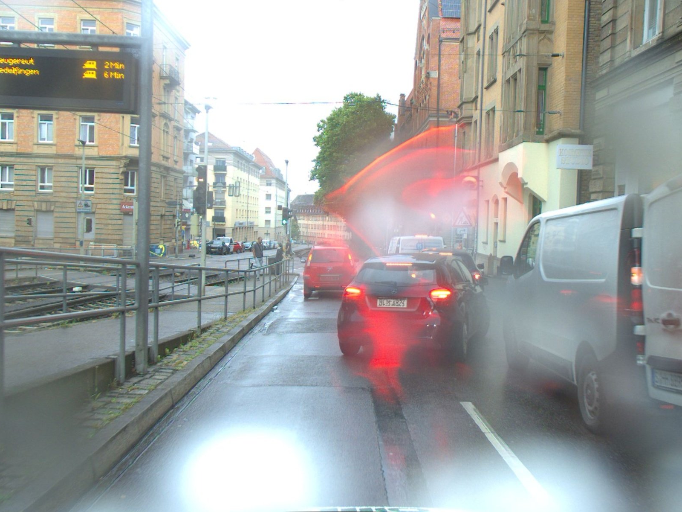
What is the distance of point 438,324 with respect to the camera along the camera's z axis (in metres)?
8.83

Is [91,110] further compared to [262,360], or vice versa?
[262,360]

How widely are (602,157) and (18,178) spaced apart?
159ft

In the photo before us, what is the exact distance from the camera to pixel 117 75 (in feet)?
22.2

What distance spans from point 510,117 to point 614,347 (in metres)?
20.5

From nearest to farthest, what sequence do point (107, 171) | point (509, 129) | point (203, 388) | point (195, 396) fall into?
1. point (195, 396)
2. point (203, 388)
3. point (509, 129)
4. point (107, 171)

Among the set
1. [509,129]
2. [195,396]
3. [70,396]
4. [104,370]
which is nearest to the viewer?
[70,396]

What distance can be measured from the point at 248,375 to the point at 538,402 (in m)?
3.32

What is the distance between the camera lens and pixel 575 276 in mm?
6519

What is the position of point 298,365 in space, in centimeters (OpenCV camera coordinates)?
(-54, 133, 881)

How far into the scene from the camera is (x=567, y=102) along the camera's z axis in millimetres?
21427

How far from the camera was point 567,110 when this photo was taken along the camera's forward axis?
70.3 feet

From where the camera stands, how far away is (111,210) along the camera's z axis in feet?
178

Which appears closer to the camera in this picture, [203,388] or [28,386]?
[28,386]

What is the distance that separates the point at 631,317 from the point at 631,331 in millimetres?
103

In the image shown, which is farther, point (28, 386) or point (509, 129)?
point (509, 129)

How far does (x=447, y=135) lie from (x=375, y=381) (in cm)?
5323

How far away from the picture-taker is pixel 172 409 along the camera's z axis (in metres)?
6.07

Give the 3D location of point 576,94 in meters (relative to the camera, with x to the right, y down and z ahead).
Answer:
(7.33, -4.76, 21.37)

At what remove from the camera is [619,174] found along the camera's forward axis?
1760cm

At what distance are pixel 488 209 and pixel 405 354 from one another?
24618 millimetres

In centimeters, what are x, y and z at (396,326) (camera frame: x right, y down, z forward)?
(72, 88, 902)

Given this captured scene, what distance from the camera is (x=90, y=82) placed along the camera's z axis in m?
6.85
